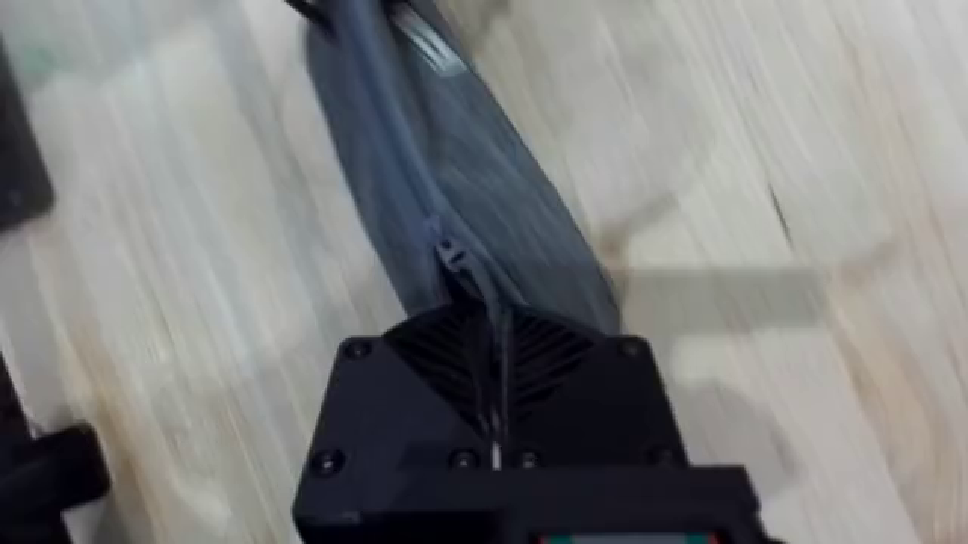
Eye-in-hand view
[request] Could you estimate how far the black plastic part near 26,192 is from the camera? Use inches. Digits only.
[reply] 12.8
